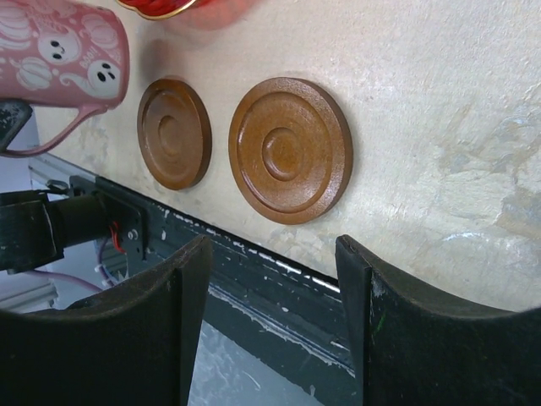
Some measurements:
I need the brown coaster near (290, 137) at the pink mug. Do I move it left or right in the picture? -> left
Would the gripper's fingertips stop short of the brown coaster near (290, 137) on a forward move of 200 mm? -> nope
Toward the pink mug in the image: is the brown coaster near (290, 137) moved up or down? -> up
